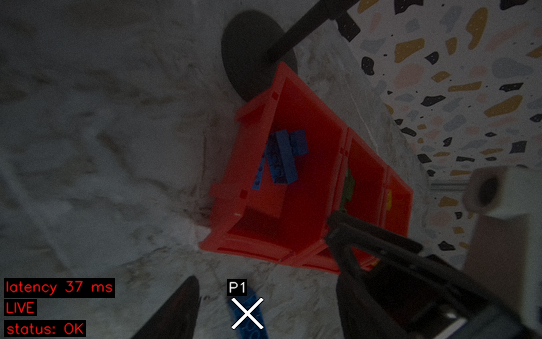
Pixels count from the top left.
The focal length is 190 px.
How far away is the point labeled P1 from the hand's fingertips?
0.163 m
